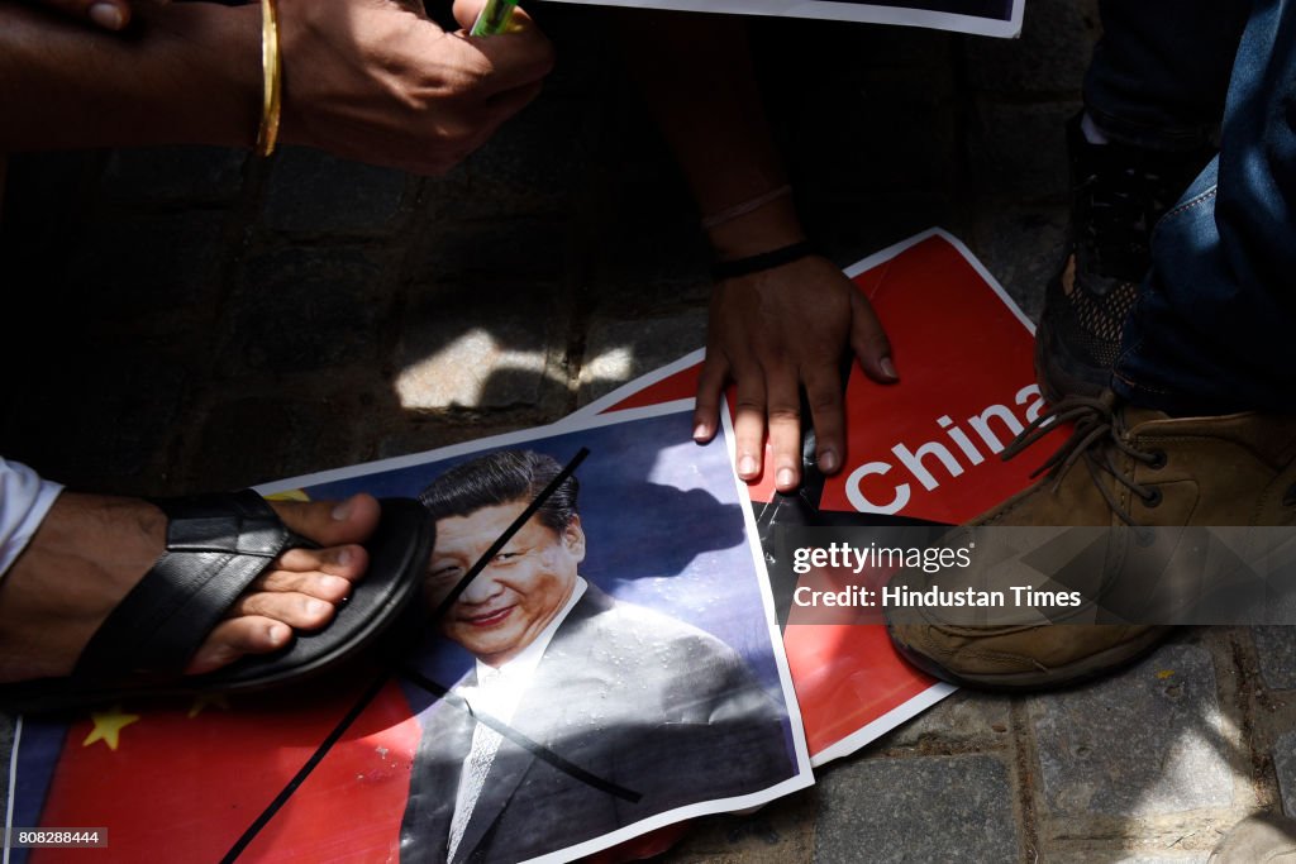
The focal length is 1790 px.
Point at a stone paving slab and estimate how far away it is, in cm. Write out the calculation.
Location: (1137, 741)
Edge pixels: (1040, 769), (1220, 717)
Apparent span = sqrt((1220 - 1040)**2 + (769 - 717)**2) = 187 px
Actual span ~ 11.5 cm
Distance = focal length * actual span / apparent span = 1790 * 11.5 / 187 = 110.1 cm
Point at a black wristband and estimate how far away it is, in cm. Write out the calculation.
Location: (761, 261)
Edge pixels: (711, 273), (813, 248)
Apparent span = sqrt((813 - 711)**2 + (273 - 248)**2) = 105 px
Actual span ~ 7.4 cm
Distance = focal length * actual span / apparent span = 1790 * 7.4 / 105 = 126.2 cm
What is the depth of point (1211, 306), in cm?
102.7
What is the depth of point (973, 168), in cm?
138.5
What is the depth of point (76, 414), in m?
1.334
